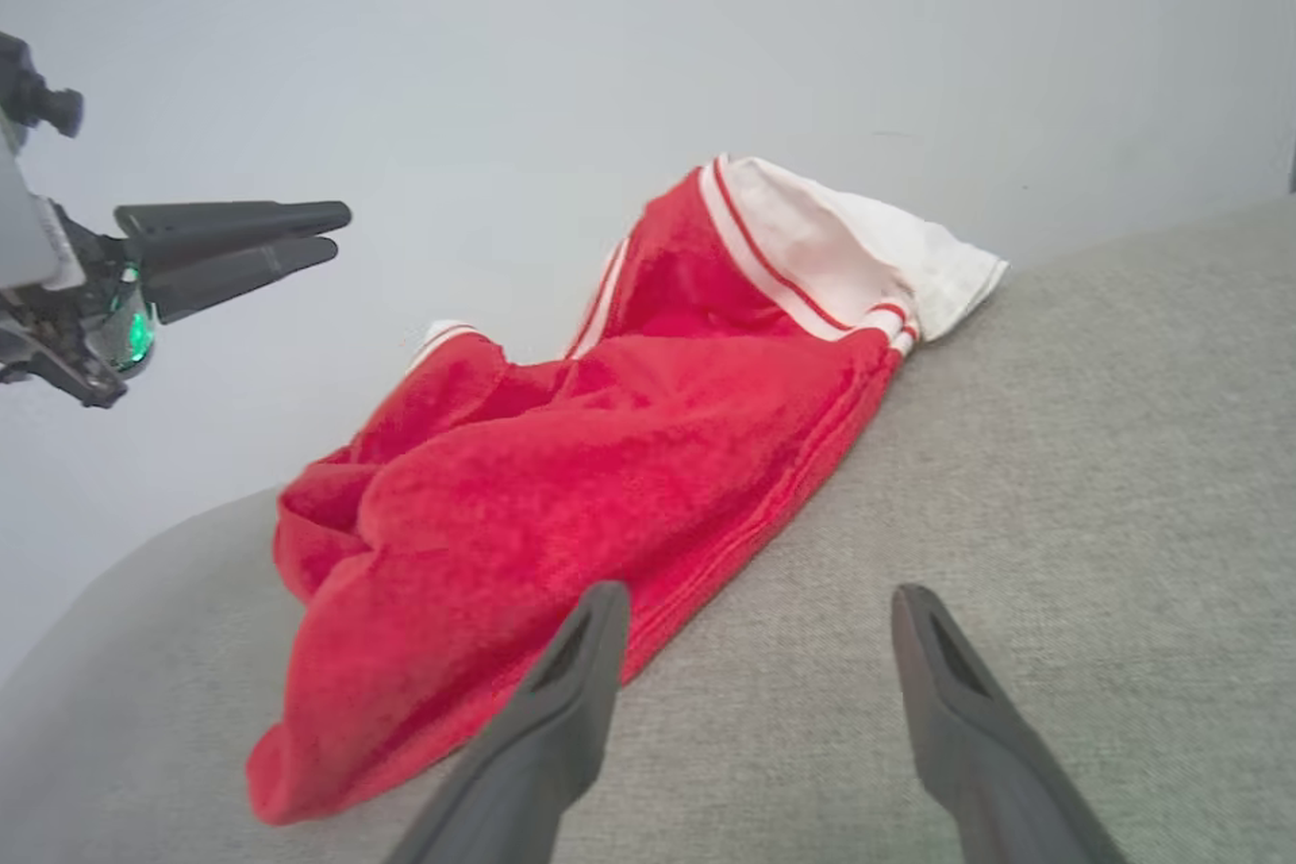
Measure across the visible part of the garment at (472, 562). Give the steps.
Physical size ≈ 30.7 cm
Endpoints: (248, 789), (841, 190)
Size in pixels = √((841 − 248)² + (789 − 190)²) = 843 px
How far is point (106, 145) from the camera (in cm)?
49.0
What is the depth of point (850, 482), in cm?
23.3
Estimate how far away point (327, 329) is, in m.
0.599
